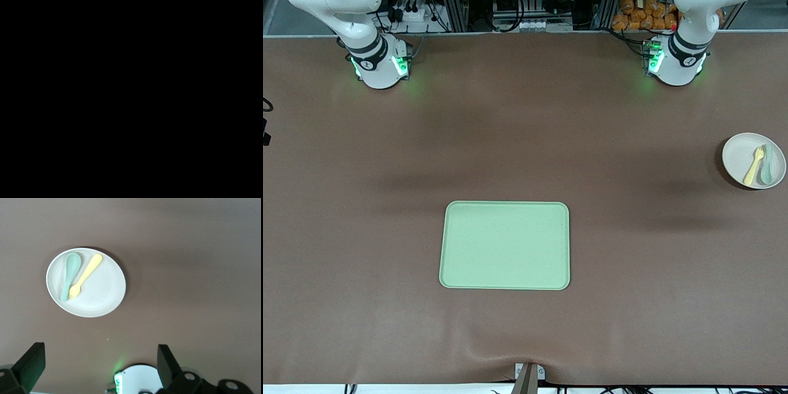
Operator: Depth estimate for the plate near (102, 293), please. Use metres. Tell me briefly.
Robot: Approximately 0.513 meters.
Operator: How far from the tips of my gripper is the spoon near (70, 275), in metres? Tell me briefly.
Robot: About 0.335 meters.
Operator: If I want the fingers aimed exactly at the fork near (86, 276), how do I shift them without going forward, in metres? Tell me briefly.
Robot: The move is 0.061 meters to the left and 0.050 meters up.
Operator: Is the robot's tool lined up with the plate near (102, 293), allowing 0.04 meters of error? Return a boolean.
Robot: true
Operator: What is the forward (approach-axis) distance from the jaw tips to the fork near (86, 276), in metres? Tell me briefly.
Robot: 0.324 meters in the pointing direction.
